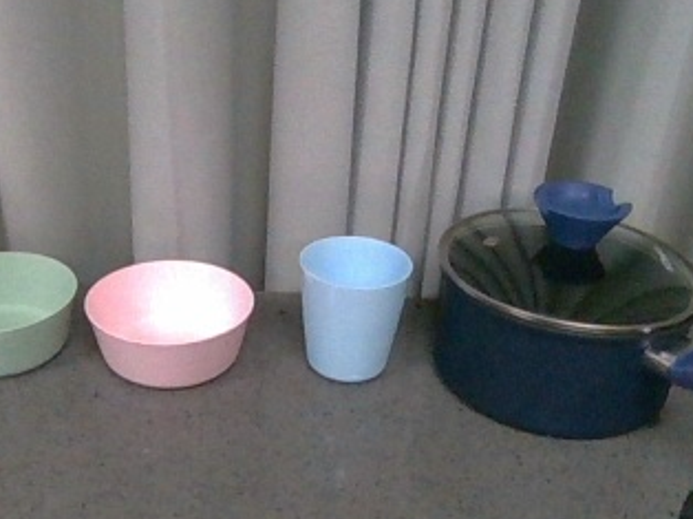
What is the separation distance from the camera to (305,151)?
669 mm

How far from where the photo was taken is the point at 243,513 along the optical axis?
488 millimetres

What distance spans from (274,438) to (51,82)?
0.318 m

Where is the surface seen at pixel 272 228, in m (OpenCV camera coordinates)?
(-0.061, -0.025, 0.715)

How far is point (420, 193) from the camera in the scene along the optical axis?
696 millimetres

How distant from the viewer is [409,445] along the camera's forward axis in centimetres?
55.9

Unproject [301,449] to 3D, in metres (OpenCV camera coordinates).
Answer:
(-0.029, 0.119, 0.544)

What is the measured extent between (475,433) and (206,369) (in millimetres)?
182

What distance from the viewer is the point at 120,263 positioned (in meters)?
0.735

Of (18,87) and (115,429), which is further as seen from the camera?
(18,87)

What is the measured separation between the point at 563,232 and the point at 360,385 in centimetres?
16.7

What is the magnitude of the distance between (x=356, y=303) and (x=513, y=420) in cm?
12.6

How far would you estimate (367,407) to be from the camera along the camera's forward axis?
1.930ft

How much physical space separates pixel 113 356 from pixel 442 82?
0.306m

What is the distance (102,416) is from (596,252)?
13.88 inches

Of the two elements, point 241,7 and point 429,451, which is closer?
point 429,451

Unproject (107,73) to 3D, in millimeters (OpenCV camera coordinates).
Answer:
(-182, -141, 661)

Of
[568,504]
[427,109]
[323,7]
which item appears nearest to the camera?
[568,504]

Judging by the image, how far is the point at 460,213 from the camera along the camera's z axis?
71.7 centimetres

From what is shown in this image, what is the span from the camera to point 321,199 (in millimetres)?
688

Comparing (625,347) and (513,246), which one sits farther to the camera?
(513,246)

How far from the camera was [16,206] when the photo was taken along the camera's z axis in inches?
26.89

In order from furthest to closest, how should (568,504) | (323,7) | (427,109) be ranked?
(427,109), (323,7), (568,504)
